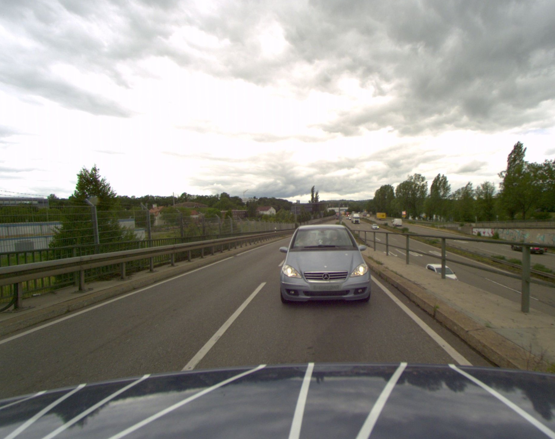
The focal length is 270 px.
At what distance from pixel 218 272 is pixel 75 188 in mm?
6491

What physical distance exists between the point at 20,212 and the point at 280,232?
30.4m

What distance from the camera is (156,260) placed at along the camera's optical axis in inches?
376

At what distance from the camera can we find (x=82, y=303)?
6.36 meters

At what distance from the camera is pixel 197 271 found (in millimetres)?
10927

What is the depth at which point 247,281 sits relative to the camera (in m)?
8.49

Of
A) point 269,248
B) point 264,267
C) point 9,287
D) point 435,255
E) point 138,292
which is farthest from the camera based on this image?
point 435,255

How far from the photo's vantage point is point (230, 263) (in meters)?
13.1

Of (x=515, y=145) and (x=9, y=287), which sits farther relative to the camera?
(x=515, y=145)

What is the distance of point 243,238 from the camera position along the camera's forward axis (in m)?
19.7

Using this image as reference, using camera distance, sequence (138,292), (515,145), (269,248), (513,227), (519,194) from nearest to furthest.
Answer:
1. (138,292)
2. (269,248)
3. (513,227)
4. (519,194)
5. (515,145)

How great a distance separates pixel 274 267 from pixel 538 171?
6107 cm

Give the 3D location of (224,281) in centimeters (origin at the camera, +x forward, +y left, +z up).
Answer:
(873, 157, -192)

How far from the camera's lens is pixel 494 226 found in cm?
4848

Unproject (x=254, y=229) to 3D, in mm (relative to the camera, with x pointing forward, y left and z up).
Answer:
(27536, 2082, -980)

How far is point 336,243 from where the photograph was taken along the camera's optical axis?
6594 mm

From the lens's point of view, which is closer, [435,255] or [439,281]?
[439,281]

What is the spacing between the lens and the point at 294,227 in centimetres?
6091

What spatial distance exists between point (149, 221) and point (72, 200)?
3.15 metres

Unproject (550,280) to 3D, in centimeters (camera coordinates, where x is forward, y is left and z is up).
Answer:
(2015, -2294, -515)

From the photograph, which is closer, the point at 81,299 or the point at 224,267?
the point at 81,299

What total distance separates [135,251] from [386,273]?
26.7 ft

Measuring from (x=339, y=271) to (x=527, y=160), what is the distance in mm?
71117
